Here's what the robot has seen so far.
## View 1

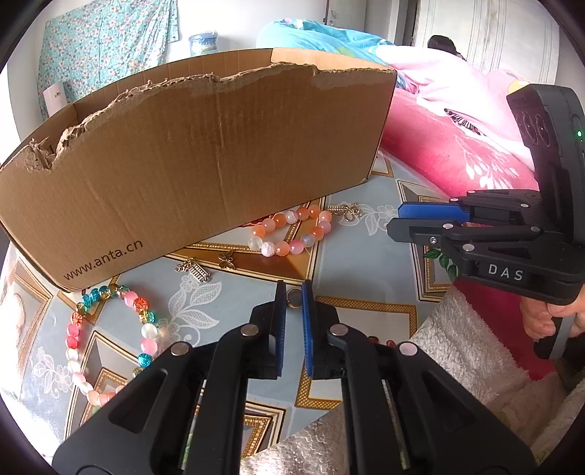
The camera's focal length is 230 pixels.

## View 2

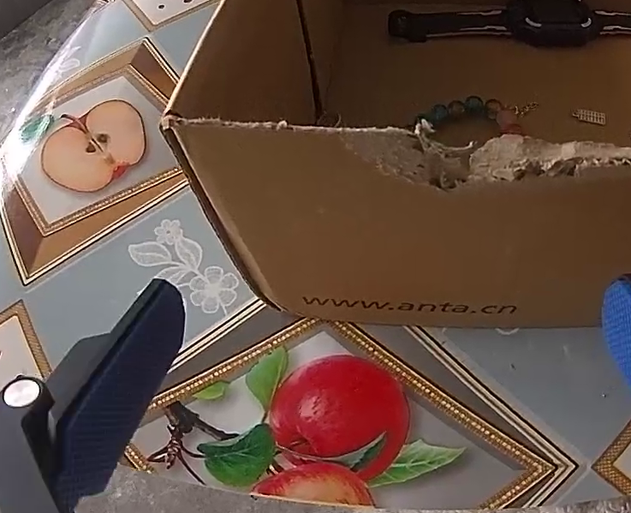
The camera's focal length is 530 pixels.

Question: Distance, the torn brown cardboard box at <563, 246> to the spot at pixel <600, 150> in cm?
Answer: Straight line: 3.8 cm.

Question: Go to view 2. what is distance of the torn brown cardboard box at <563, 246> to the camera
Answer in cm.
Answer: It's roughly 13.4 cm from the lens.

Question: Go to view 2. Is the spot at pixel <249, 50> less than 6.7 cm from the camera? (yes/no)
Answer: No.

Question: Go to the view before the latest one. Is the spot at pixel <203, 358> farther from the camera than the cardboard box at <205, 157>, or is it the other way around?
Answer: the cardboard box at <205, 157>

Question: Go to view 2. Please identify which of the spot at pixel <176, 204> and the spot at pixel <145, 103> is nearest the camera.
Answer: The nearer one is the spot at pixel <176, 204>.

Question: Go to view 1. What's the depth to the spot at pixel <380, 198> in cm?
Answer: It's 19.8 cm away.

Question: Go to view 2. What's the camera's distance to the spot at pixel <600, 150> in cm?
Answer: I'd say 10.2 cm.

